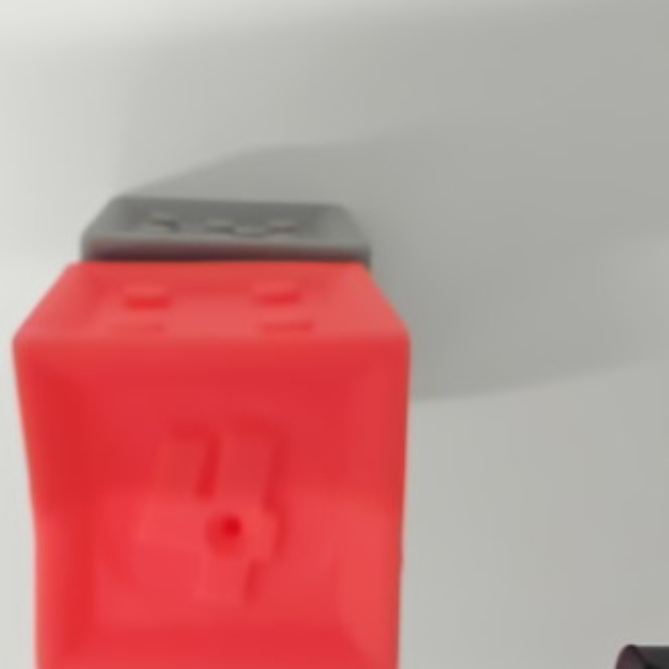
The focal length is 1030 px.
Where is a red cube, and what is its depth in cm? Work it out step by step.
Position in the image: (216, 407)
Edges: (31, 471), (403, 471)
Apparent size = 403 - 31 = 372 px
Real size ≈ 5.2 cm
Depth = focal length × real size / apparent size = 1030 × 5.2 / 372 = 14.4 cm
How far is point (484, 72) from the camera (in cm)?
23.2
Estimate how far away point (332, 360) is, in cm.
14.1
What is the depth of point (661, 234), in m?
0.242
